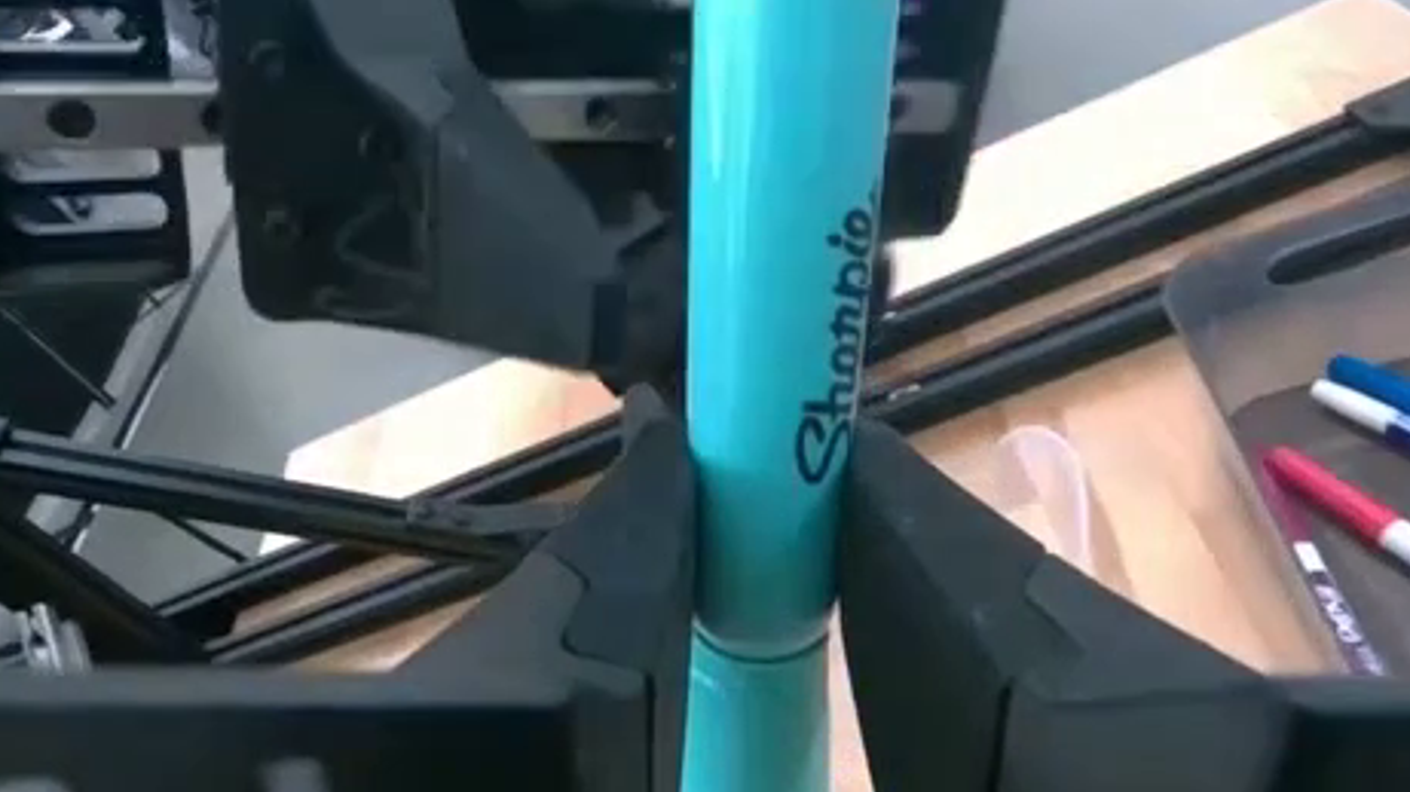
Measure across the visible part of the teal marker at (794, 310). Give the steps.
Actual span ≈ 1.6 cm
Endpoints: (690, 308), (864, 312)
Span in pixels = sqrt((864 - 690)^2 + (312 - 308)^2) = 174 px
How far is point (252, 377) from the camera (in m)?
2.592
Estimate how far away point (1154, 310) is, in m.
0.444
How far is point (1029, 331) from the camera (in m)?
0.463
